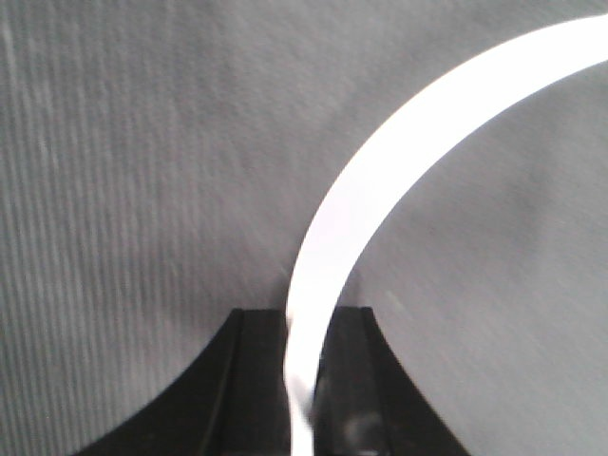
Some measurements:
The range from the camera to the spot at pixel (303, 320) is 10.6 centimeters.
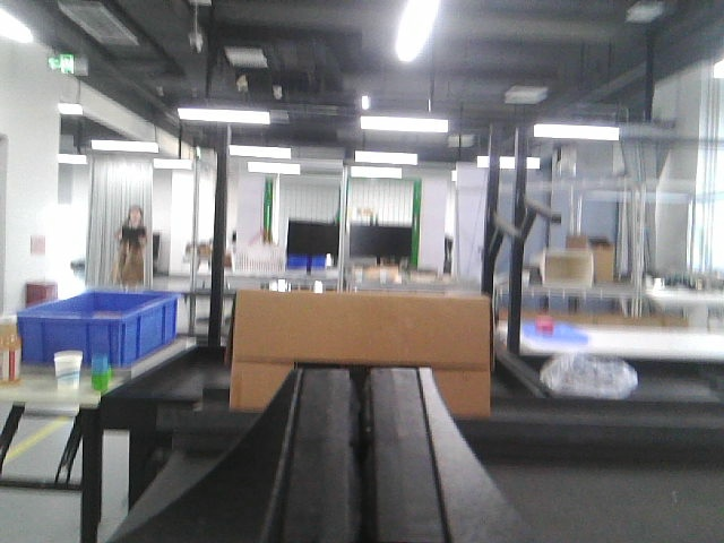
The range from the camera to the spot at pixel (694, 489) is 86.4 centimeters.
